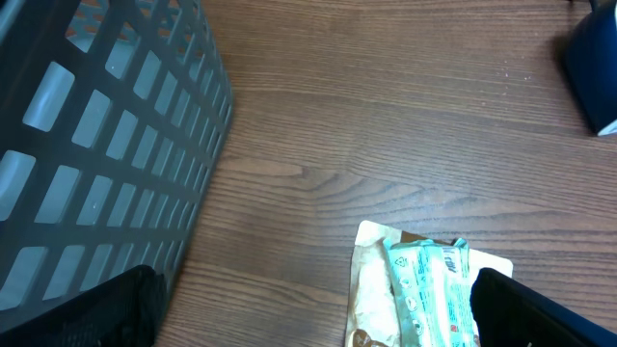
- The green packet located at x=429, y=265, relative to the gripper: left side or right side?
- Right
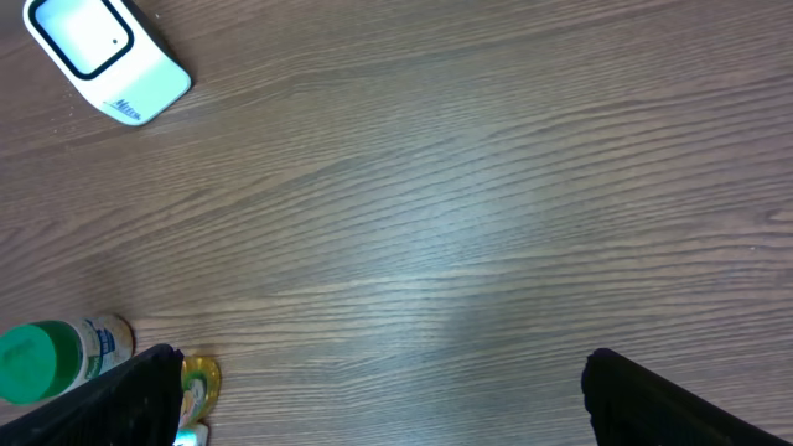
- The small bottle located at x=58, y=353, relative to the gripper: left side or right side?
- Left
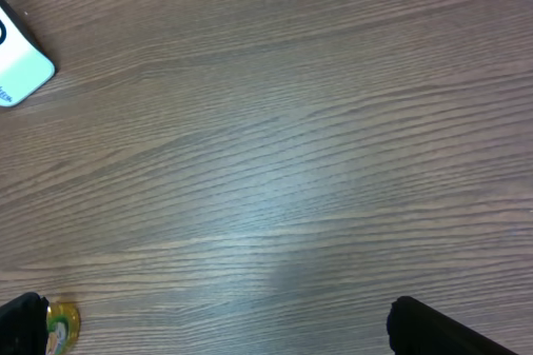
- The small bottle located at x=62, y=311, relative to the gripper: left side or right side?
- Left
